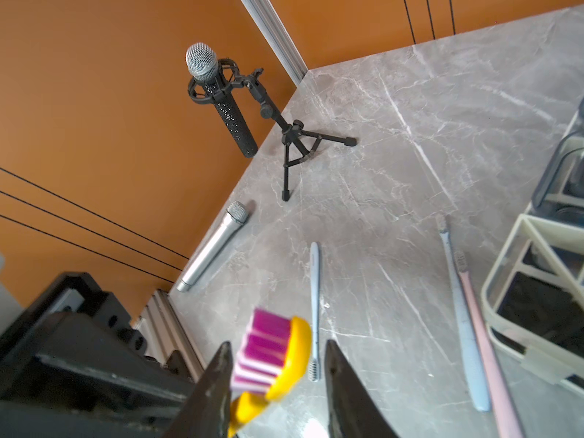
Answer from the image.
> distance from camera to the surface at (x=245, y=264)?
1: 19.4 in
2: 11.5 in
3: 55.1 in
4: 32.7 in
1
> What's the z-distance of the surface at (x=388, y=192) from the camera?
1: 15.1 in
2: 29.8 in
1
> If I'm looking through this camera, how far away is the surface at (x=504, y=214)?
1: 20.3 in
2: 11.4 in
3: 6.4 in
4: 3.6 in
2
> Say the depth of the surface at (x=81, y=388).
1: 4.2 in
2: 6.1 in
1
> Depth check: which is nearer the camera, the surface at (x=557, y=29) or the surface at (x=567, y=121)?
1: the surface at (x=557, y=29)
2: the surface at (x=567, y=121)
2
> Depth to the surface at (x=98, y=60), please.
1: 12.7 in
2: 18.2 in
2
